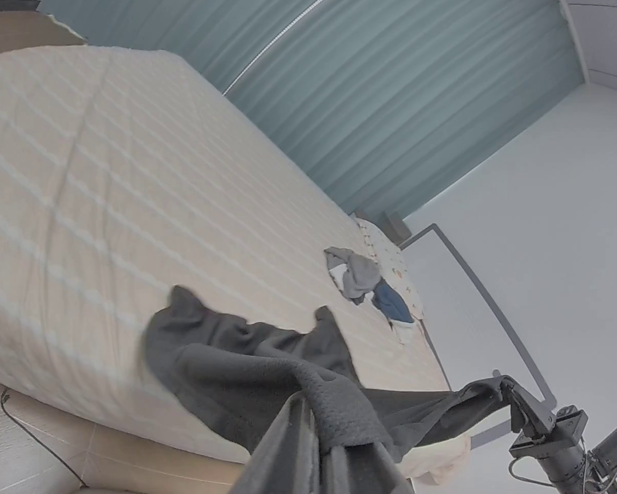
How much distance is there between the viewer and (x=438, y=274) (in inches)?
64.23

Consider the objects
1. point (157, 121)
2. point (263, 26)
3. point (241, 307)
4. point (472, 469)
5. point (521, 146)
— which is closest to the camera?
point (241, 307)

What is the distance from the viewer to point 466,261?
60.53 inches

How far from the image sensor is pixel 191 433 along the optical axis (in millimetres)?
323

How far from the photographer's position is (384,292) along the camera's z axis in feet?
3.60

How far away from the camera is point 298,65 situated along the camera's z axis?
148.2 centimetres

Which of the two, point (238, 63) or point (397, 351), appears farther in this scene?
point (238, 63)

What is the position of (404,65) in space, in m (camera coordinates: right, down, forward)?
(0.622, -1.212, 1.493)

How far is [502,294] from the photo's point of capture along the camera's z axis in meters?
1.24

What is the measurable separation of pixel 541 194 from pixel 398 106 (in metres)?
1.15

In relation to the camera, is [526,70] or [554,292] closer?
[554,292]

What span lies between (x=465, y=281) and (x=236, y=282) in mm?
1455

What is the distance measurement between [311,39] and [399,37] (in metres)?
0.57

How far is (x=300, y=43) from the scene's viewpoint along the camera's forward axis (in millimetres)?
1400

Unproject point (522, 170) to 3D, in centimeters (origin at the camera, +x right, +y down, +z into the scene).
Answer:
(157.4, -58.2, 157.3)

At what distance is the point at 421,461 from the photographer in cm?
71.2

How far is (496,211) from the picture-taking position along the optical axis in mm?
1572

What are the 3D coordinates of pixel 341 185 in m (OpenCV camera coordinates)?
(0.249, -0.478, 2.007)

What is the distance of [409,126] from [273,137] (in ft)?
3.19

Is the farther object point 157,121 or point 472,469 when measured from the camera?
point 472,469

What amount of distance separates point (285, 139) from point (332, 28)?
788 mm

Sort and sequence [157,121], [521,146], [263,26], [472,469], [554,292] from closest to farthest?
1. [157,121]
2. [472,469]
3. [554,292]
4. [263,26]
5. [521,146]

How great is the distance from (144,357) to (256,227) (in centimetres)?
47.9
